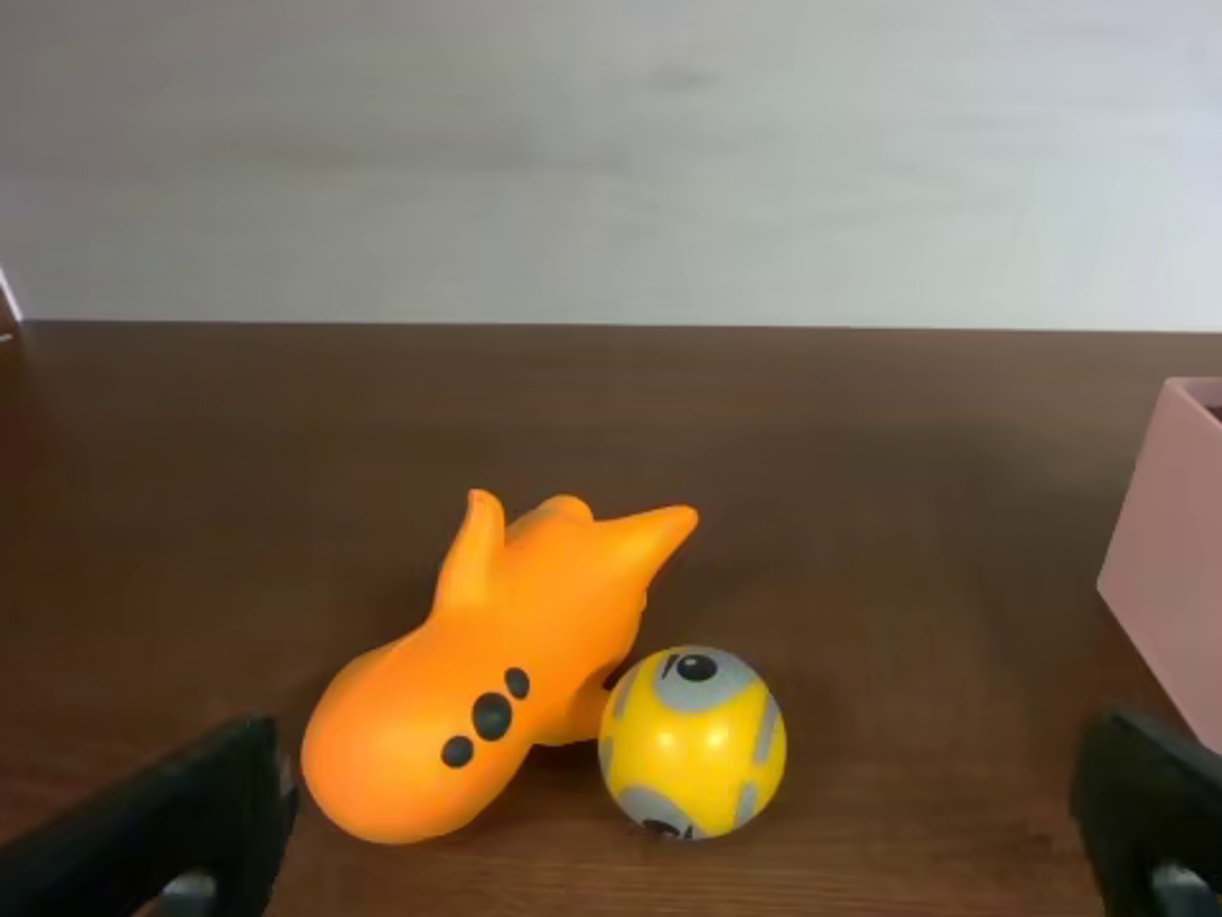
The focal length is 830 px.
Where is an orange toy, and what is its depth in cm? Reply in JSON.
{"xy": [479, 689], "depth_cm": 24.9}
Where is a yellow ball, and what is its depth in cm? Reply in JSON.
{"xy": [691, 739], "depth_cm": 23.4}
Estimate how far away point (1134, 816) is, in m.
0.083
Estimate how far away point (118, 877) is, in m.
0.068
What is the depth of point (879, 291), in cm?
60.1
